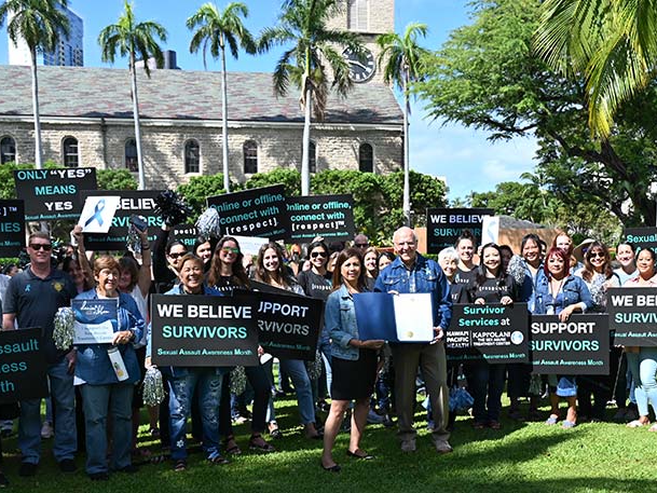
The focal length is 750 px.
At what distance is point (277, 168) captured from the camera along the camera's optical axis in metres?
43.8

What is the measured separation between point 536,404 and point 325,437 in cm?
289

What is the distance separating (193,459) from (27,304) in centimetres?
195

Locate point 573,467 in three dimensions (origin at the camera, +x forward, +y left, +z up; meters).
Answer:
(6.17, -2.04, -1.84)

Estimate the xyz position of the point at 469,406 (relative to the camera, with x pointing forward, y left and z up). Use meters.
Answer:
(7.56, -1.43, -1.62)

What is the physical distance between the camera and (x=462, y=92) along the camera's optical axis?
33.4 m

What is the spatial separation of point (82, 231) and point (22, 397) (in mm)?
2806

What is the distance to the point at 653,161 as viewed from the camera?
3396cm

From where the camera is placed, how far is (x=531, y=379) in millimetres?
7843

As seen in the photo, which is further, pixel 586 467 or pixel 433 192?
pixel 433 192

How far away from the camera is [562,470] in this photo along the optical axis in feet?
20.0

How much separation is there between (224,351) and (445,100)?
97.0 feet

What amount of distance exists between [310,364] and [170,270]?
5.61 ft

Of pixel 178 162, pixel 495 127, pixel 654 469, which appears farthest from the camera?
pixel 178 162

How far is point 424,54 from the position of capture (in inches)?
1493

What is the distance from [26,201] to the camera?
9.25m

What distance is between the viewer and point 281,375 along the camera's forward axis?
9.89 metres

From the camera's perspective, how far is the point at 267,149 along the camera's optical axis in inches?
1761

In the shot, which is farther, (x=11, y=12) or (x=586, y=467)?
(x=11, y=12)

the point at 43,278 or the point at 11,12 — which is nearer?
the point at 43,278

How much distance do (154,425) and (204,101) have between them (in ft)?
133

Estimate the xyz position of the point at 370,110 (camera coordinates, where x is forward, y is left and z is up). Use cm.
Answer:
(4684, -264, 851)

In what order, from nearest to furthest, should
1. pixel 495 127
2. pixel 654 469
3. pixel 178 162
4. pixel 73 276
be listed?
pixel 654 469 < pixel 73 276 < pixel 495 127 < pixel 178 162
